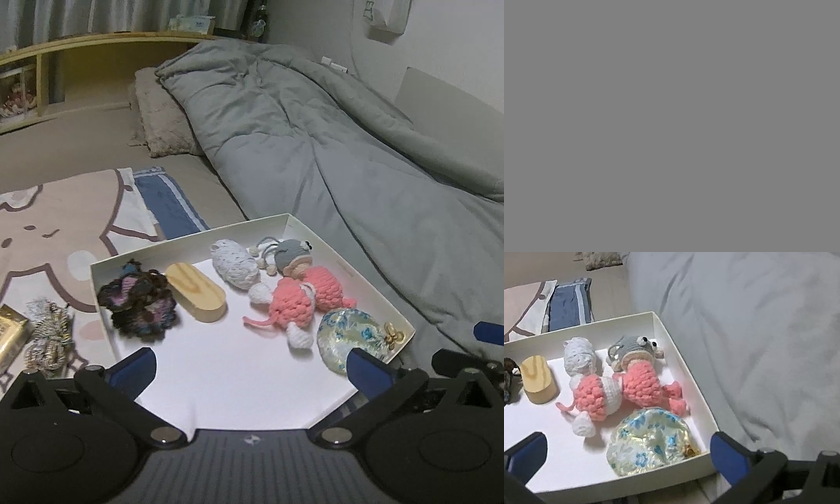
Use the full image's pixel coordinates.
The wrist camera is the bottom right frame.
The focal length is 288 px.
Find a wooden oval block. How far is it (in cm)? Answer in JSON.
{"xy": [537, 380], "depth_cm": 39.0}
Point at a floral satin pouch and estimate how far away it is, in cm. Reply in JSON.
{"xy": [650, 442], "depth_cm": 28.6}
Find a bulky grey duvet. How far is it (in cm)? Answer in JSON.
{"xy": [779, 270], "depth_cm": 30.8}
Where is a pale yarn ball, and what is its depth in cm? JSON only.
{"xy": [579, 354], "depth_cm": 40.0}
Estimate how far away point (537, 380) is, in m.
0.388
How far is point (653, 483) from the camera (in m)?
0.256
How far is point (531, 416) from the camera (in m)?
0.368
